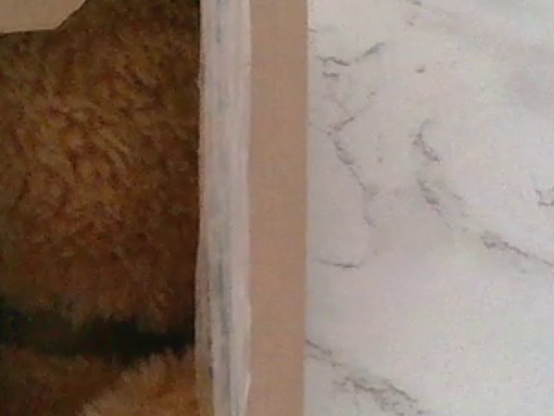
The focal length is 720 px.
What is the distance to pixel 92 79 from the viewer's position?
0.527 ft

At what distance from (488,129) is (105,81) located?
205 millimetres

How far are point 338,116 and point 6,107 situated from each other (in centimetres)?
19.2

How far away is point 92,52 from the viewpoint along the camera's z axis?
16.0 centimetres

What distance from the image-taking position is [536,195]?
1.024 feet

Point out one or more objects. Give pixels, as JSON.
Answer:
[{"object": "brown plush toy", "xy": [65, 213]}]

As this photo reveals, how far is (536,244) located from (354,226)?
75 mm

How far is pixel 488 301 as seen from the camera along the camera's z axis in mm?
305

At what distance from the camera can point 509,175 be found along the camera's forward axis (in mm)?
315

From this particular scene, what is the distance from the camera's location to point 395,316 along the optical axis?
12.15 inches

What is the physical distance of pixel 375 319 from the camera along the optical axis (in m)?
0.31

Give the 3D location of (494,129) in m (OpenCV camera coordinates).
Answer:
(0.093, -0.033, 0.320)

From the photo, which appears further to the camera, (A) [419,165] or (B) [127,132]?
(A) [419,165]

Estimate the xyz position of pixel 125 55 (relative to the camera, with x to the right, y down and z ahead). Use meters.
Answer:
(-0.034, -0.033, 0.160)

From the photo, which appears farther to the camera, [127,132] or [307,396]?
[307,396]

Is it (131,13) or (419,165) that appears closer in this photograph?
(131,13)

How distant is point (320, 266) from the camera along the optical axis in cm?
31.6

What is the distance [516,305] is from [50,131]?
0.705 ft
